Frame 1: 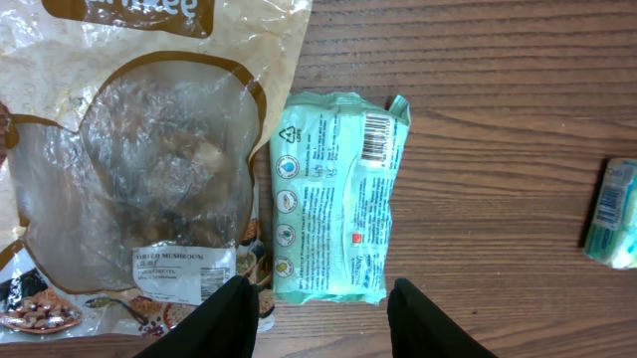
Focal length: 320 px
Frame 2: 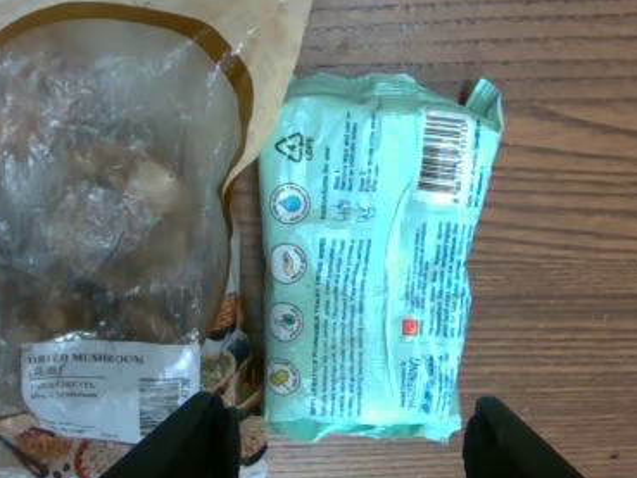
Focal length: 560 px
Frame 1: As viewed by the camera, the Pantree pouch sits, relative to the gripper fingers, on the left.
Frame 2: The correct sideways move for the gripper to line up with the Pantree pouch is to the left.
